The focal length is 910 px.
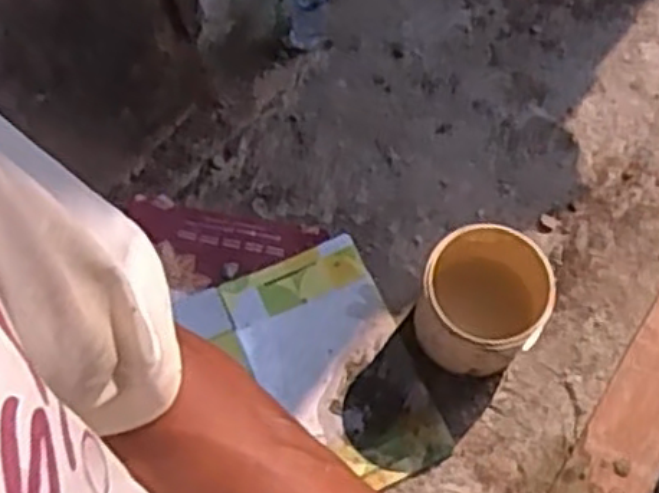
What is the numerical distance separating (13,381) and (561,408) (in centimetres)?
118.0

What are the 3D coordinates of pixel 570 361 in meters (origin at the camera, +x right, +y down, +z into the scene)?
(0.365, 0.174, 1.374)

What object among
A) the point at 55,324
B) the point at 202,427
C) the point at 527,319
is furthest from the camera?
the point at 527,319

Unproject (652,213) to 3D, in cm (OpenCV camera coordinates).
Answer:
(52.6, -5.3, 145.6)

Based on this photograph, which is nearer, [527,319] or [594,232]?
[527,319]

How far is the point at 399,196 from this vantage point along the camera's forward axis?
147.6 cm

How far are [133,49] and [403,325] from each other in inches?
22.28

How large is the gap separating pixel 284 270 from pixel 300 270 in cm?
2.5

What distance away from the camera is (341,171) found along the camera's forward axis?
1497 mm

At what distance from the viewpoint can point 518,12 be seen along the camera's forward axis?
5.191 ft

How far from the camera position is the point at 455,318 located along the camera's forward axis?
1.233 m

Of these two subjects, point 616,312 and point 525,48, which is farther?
point 525,48

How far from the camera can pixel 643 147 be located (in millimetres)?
1499

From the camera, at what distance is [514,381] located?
4.474ft

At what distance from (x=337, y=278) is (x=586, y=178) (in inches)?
17.53

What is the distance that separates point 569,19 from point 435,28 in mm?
240

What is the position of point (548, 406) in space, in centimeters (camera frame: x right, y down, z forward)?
(32.5, 23.6, 134.9)

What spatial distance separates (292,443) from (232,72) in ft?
3.887

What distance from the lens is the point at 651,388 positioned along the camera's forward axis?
52.73 inches

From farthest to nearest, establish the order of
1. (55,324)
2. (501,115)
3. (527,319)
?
(501,115), (527,319), (55,324)

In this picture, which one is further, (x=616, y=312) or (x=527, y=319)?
(x=616, y=312)

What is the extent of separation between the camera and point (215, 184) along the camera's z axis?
1.483m

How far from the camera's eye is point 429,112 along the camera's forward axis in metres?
1.531
